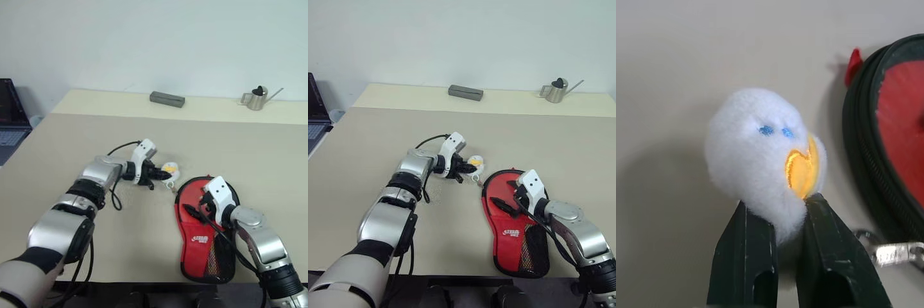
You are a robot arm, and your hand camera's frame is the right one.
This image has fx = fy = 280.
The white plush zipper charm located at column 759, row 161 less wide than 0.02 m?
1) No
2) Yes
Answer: 1)
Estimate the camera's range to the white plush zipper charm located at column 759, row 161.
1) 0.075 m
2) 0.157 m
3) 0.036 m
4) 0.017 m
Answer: 1)
